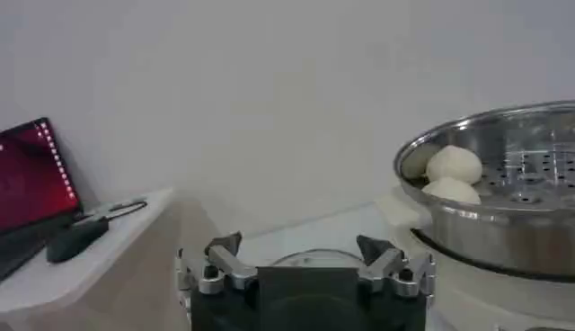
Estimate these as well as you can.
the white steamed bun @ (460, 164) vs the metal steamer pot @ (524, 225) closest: metal steamer pot
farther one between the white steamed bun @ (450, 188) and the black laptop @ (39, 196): black laptop
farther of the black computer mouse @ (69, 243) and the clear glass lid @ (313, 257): clear glass lid
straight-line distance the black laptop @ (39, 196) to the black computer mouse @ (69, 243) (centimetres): 35
